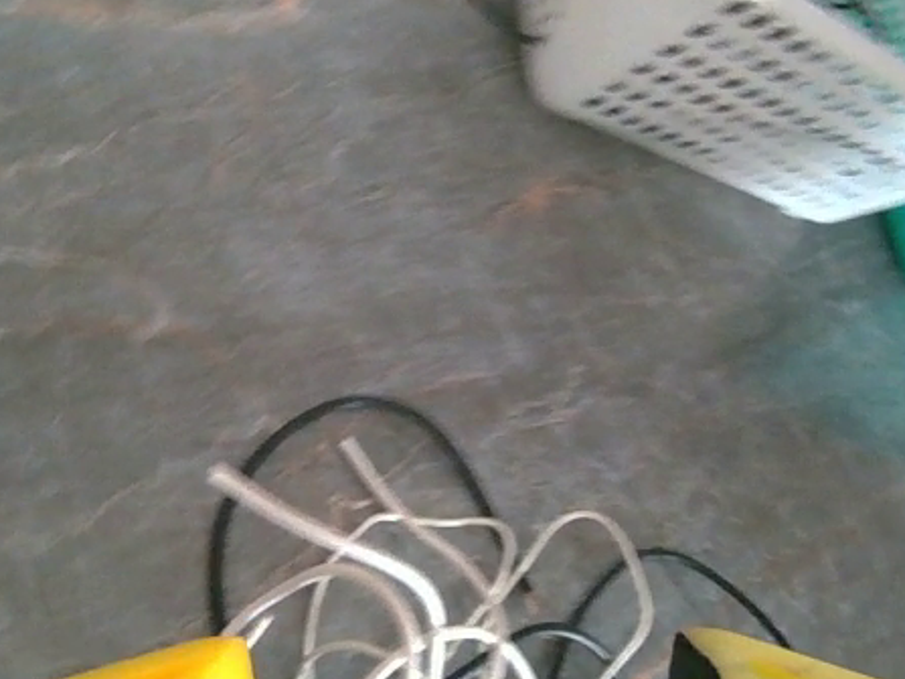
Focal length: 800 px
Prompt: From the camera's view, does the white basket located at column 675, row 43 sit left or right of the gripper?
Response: Right.

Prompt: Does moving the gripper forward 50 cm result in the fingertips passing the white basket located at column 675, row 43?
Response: Yes.

